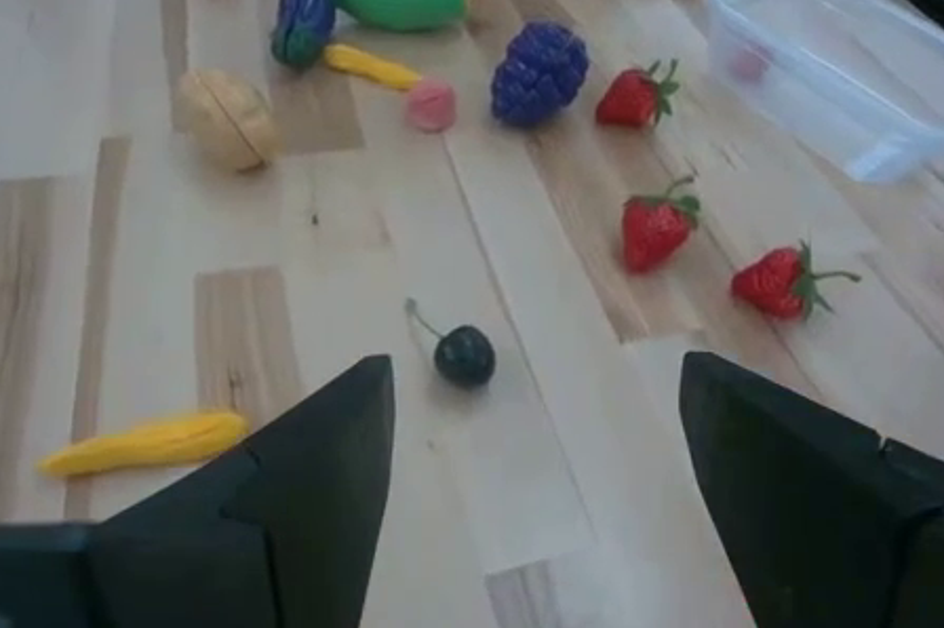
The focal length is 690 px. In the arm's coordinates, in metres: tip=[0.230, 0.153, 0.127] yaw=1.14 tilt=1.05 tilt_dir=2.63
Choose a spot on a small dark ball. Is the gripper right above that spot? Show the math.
Small dark ball: pixel (464, 352)
Spot straight below the gripper: (440, 608)
Error right in the image ≈ 0.004 m
Error up in the image ≈ 0.089 m
Image right, in the arm's axes = (cos(yaw), sin(yaw)) = (cos(1.14), sin(1.14)) = (0.418, 0.909)
Image up, in the arm's axes = (-sin(yaw), cos(yaw)) = (-0.909, 0.418)
Move = error right × image right + error up × image up = 0.004 × (0.418, 0.909) + 0.089 × (-0.909, 0.418) = (-0.079, 0.041) m
Goal = tip + move = (0.230, 0.153) + (-0.079, 0.041) = (0.151, 0.194) m
Length of the move = √((-0.079)² + 0.041²) = 0.089 m
Lined up (within 0.02 m)? 0.089 ≥ 0.02, so no
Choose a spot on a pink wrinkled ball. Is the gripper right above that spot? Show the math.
Pink wrinkled ball: pixel (433, 100)
Spot straight below the gripper: (440, 608)
Error right in the image ≈ -0.015 m
Error up in the image ≈ 0.255 m
Image right, in the arm's axes = (cos(yaw), sin(yaw)) = (cos(1.14), sin(1.14)) = (0.418, 0.909)
Image up, in the arm's axes = (-sin(yaw), cos(yaw)) = (-0.909, 0.418)
Move = error right × image right + error up × image up = -0.015 × (0.418, 0.909) + 0.255 × (-0.909, 0.418) = (-0.238, 0.093) m
Goal = tip + move = (0.230, 0.153) + (-0.238, 0.093) = (-0.008, 0.246) m
Length of the move = √((-0.238)² + 0.093²) = 0.256 m
Lined up (within 0.02 m)? 0.256 ≥ 0.02, so no
